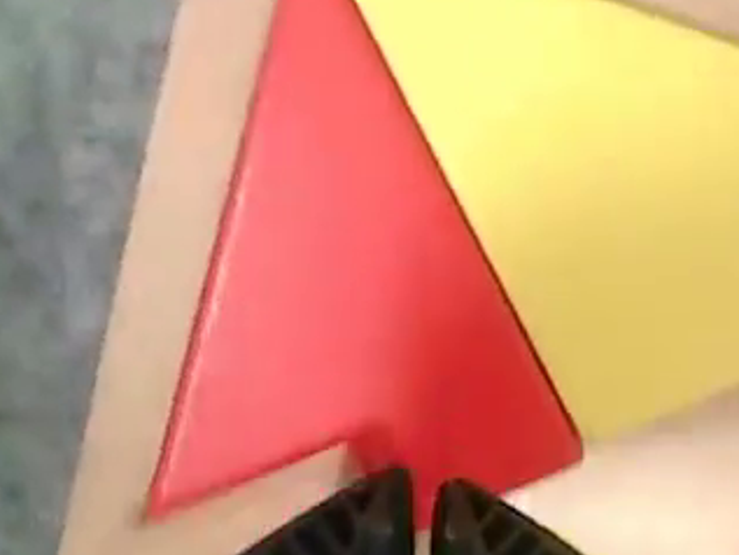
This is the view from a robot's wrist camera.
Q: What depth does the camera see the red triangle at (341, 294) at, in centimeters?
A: 12.4 centimeters, roughly.
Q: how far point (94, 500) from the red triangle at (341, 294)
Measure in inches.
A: roughly 1.7 inches
